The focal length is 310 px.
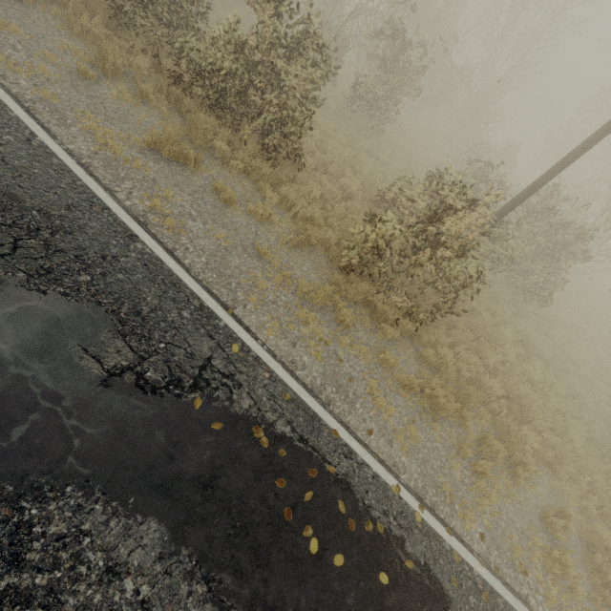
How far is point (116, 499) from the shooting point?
309 centimetres

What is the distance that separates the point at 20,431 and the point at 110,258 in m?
2.48

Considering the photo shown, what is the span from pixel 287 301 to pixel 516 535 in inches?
247

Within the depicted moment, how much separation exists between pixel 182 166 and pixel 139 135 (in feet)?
3.56

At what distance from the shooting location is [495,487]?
611cm

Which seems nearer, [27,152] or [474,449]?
[27,152]

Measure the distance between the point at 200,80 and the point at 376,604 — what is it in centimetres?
1035

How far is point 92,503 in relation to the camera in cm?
299

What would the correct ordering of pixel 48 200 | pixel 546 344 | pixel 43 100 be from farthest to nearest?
pixel 546 344
pixel 43 100
pixel 48 200

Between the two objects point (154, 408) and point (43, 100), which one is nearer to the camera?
point (154, 408)

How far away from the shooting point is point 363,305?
24.1 ft

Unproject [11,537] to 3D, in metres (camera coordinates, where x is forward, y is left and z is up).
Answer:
(2.62, 2.52, -2.00)

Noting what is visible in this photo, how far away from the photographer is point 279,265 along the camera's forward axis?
6598 millimetres

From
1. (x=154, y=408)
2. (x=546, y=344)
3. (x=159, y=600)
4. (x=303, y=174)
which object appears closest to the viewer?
(x=159, y=600)

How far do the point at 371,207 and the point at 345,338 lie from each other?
559cm

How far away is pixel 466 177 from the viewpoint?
12.7 metres

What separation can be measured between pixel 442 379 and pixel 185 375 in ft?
18.8

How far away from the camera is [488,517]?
5.70m

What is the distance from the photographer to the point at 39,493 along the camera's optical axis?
2850 mm

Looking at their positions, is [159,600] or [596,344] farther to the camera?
[596,344]

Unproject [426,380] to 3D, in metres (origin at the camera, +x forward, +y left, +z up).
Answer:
(6.52, -2.58, -1.60)

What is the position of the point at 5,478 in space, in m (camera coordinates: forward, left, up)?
(2.79, 2.74, -1.58)

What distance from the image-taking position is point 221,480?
144 inches
